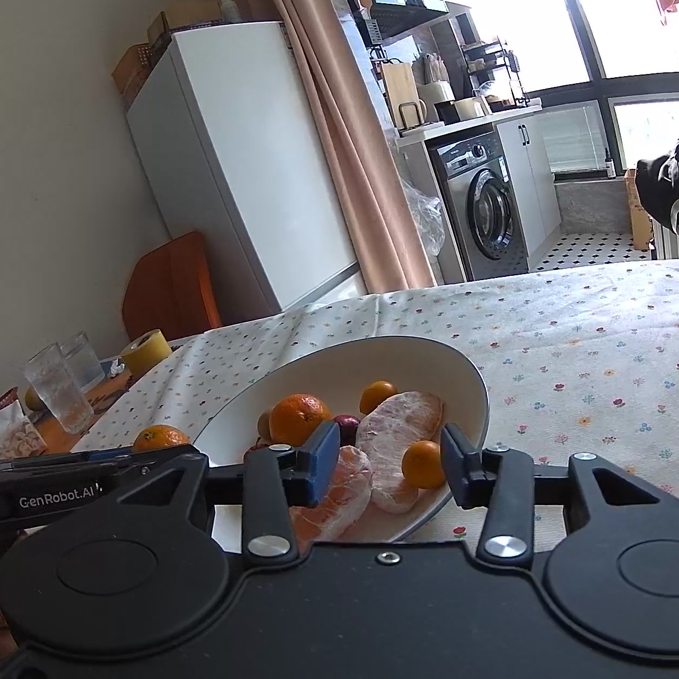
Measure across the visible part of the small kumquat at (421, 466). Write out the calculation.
True size ≈ 2.5 cm
Opposite edges: (417, 441), (426, 489)
Apparent size = √((426 − 417)² + (489 − 441)²) = 49 px
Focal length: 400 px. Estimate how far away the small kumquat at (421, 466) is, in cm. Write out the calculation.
Distance = focal length × true size ÷ apparent size = 400 × 2.5 ÷ 49 = 20.4 cm
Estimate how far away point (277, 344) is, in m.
0.475
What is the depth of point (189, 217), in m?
1.126
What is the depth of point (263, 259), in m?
1.020
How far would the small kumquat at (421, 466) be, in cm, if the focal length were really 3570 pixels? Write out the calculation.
Distance = focal length × true size ÷ apparent size = 3570 × 2.5 ÷ 49 = 182.1 cm
